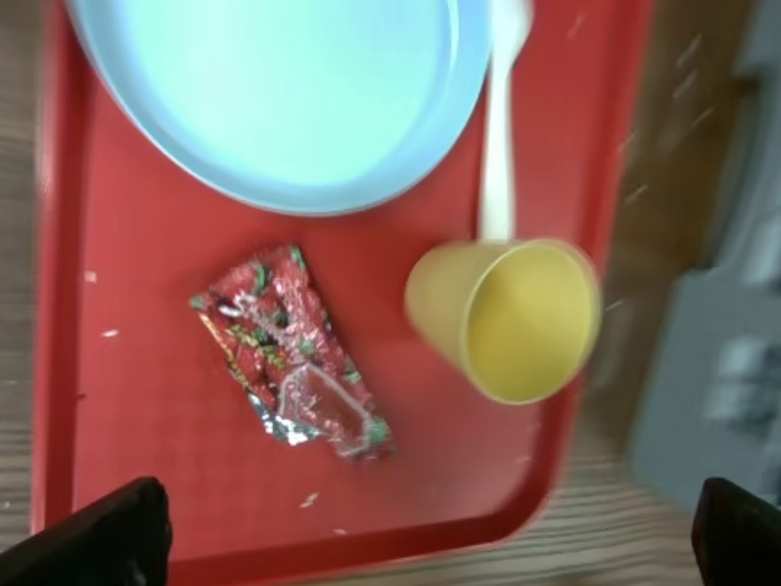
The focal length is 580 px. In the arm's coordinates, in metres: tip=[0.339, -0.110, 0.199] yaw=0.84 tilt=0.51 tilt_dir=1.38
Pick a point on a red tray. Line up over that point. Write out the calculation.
Red tray: at (142, 411)
Spot straight below the gripper: (249, 291)
Offset right in the picture ≈ -0.053 m
Offset up in the picture ≈ -0.055 m
Picture right, in the arm's axes = (cos(yaw), sin(yaw)) = (cos(0.84), sin(0.84)) = (0.667, 0.745)
Picture up, in the arm's axes = (-sin(yaw), cos(yaw)) = (-0.745, 0.667)
Move = offset right · picture right + offset up · picture up = -0.053 · (0.667, 0.745) + (-0.055) · (-0.745, 0.667) = (0.006, -0.076) m
Goal = tip + move = (0.339, -0.110) + (0.006, -0.076) = (0.345, -0.186) m
Distance to move = √(0.006² + (-0.076)²) = 0.076 m
Lined up already (within 0.02 m)? 0.076 ≥ 0.02, so no
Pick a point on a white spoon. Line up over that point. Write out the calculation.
White spoon: at (512, 11)
Spot straight below the gripper: (249, 291)
Offset right in the picture ≈ 0.145 m
Offset up in the picture ≈ 0.146 m
Picture right, in the arm's axes = (cos(yaw), sin(yaw)) = (cos(0.84), sin(0.84)) = (0.667, 0.745)
Picture up, in the arm's axes = (-sin(yaw), cos(yaw)) = (-0.745, 0.667)
Move = offset right · picture right + offset up · picture up = 0.145 · (0.667, 0.745) + 0.146 · (-0.745, 0.667) = (-0.012, 0.205) m
Goal = tip + move = (0.339, -0.110) + (-0.012, 0.205) = (0.327, 0.095) m
Distance to move = √((-0.012)² + 0.205²) = 0.205 m
Lined up already (within 0.02 m)? 0.205 ≥ 0.02, so no
